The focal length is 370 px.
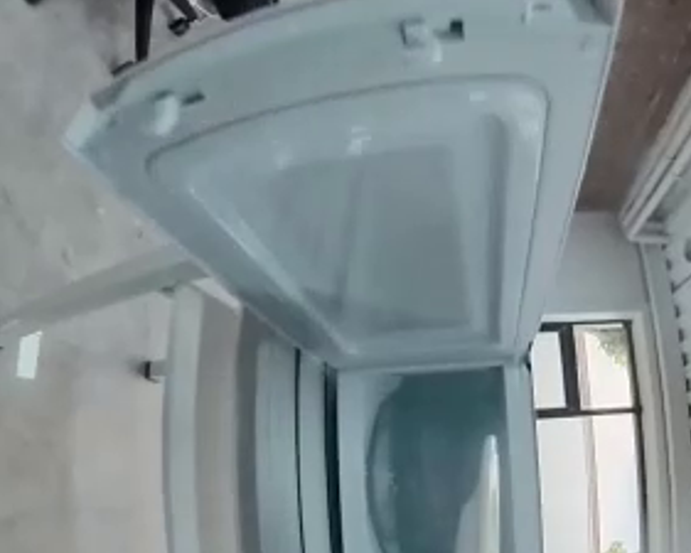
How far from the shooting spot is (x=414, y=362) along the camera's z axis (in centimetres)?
39.6

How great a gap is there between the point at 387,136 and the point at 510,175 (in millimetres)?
58

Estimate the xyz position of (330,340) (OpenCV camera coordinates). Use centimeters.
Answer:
(-1.5, 5.9, 35.6)

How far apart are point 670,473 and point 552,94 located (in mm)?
3423

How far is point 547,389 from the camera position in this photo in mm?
2784

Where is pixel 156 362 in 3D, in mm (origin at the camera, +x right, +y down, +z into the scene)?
(-553, 214, 1074)

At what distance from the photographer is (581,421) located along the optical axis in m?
2.579

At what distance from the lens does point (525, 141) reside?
15.1 centimetres

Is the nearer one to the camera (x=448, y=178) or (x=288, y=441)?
(x=448, y=178)

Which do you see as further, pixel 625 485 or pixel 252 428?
pixel 625 485

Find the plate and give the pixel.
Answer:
(483, 505)

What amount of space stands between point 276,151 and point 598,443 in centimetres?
345.4

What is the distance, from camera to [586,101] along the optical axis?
0.418ft

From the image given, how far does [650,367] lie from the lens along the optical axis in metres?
2.407

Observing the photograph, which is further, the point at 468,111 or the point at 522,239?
the point at 522,239

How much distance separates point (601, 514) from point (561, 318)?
184.5 centimetres

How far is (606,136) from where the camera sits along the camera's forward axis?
7.881 feet

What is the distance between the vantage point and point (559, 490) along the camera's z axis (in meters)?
2.398
